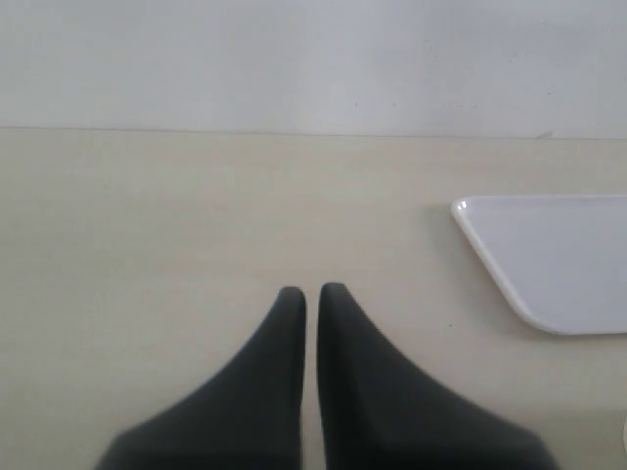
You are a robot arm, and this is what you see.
The distance from the camera to the spot at pixel (370, 233) comes out to 19 in.
From the viewpoint of this photo, the spot at pixel (386, 154) is 25 in away.
The spot at pixel (402, 50) is at a depth of 25 in.
Out of the spot at pixel (590, 126) and the spot at pixel (228, 295), closest to the camera is the spot at pixel (228, 295).
The Euclidean distance from the spot at pixel (590, 126) to the spot at pixel (116, 366) measures 27 in.
